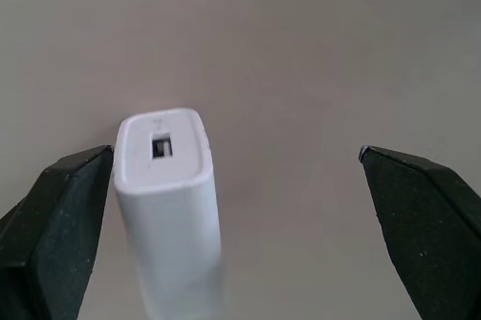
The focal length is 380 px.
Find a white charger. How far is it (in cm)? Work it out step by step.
Location: (167, 204)
Edges: (125, 222), (217, 212)
Span in pixels = √((217 - 125)² + (222 - 212)²) = 93 px
Real span ≈ 2.2 cm
Depth = focal length · real span / span in pixels = 380 · 2.2 / 93 = 9.0 cm
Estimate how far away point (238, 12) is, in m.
0.11
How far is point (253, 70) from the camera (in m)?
0.12
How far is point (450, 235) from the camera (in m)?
0.07
